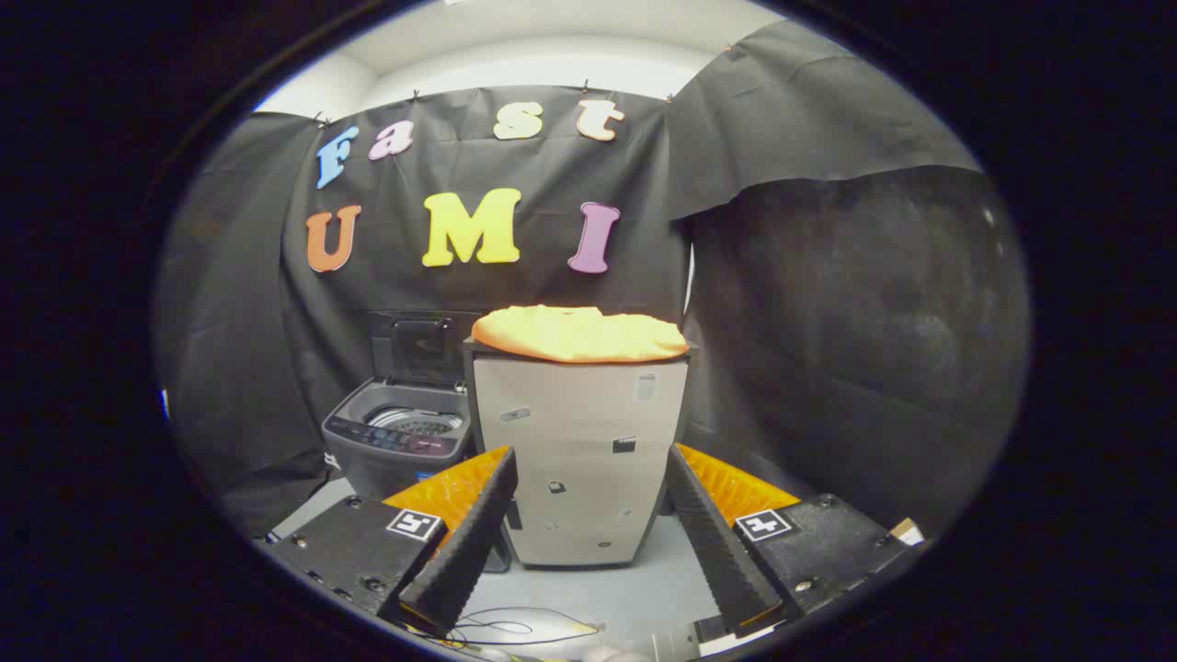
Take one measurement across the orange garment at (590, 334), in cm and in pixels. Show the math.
True size: about 33.1 cm
Opposite edges: (472, 331), (684, 338)
Size in the image = sqrt((684 - 472)^2 + (338 - 331)^2) = 212 px
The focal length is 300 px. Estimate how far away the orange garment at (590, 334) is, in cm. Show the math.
Depth = focal length * true size / size in the image = 300 * 33.1 / 212 = 46.8 cm
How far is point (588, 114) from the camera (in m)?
0.844
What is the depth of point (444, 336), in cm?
69.5
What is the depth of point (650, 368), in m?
0.441
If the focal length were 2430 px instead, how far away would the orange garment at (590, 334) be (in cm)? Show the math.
Depth = focal length * true size / size in the image = 2430 * 33.1 / 212 = 379.4 cm
